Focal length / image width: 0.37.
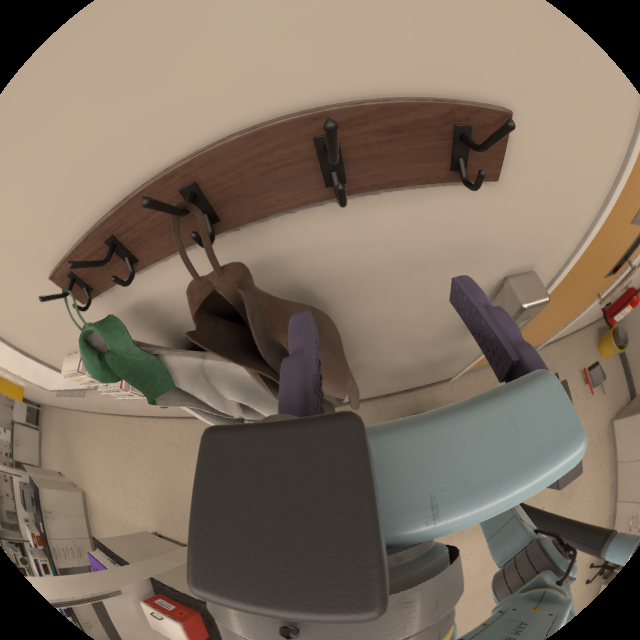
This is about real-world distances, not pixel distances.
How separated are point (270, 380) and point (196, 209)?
0.319 m

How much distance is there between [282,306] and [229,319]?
91 mm

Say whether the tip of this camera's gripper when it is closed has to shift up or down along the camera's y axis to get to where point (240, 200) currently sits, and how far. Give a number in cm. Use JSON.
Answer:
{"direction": "up", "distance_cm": 12.3}

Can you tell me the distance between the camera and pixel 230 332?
0.277m

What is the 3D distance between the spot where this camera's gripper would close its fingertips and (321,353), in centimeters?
25.4

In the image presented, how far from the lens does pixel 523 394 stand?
0.043 m

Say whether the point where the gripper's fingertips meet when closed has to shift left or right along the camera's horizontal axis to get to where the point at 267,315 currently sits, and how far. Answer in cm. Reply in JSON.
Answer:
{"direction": "left", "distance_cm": 5.8}

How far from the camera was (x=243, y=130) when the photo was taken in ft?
0.505

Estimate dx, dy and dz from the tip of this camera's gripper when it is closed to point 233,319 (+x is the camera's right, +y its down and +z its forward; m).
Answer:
(-0.125, -0.001, 0.213)

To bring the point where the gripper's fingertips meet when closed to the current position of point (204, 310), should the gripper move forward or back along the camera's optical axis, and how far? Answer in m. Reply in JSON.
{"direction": "forward", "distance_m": 0.124}

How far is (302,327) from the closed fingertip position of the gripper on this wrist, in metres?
0.015

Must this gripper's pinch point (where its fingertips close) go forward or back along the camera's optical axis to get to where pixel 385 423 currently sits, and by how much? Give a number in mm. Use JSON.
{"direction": "back", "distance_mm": 65}

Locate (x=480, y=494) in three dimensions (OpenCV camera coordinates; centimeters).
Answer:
(3.4, 3.7, 3.2)

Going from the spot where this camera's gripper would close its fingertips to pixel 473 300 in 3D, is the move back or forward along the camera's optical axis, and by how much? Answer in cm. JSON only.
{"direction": "back", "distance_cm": 2.9}

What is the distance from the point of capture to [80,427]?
2064mm

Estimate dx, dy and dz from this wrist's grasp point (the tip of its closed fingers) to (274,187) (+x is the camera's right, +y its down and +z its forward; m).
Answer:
(-0.043, -0.132, 0.087)

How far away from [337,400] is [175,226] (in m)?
0.591

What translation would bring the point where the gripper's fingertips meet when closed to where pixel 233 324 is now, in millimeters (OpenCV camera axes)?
(-106, 5, 163)

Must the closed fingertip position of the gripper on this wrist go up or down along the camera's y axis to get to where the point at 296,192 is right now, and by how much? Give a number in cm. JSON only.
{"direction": "up", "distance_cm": 13.0}

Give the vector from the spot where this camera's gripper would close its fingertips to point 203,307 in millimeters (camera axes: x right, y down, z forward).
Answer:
(-130, -15, 127)
